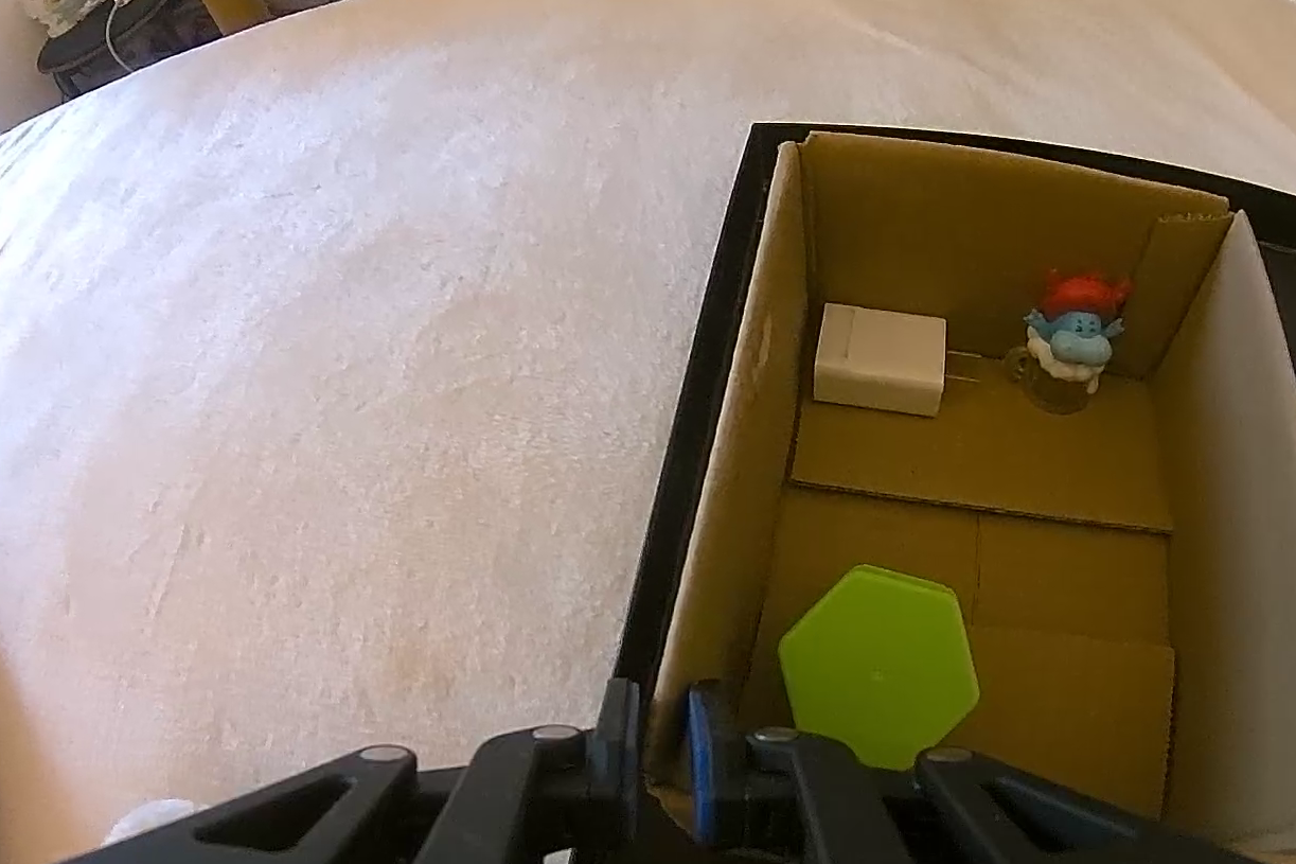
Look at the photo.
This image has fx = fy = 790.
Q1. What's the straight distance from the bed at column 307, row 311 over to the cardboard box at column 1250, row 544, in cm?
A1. 42.7 centimeters

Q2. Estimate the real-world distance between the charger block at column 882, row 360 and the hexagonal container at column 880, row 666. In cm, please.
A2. About 12.6 centimeters apart.

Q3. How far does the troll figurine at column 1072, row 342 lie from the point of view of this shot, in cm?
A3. Maybe 24.1 centimeters.

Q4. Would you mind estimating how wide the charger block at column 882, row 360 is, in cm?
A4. Maybe 4.7 centimeters.

